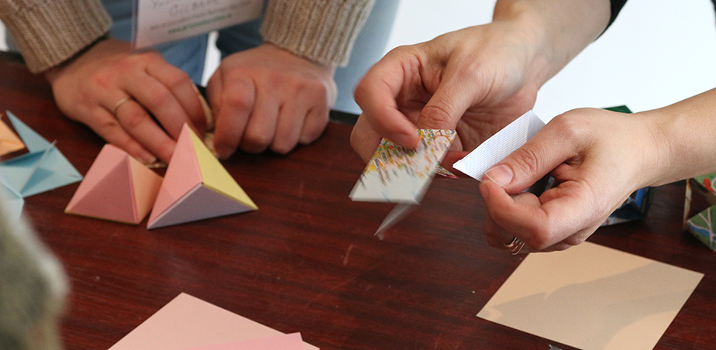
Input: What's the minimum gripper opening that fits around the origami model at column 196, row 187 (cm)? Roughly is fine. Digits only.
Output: 8
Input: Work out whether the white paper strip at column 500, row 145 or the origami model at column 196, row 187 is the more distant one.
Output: origami model
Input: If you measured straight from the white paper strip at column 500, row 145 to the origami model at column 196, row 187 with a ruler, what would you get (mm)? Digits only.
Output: 248
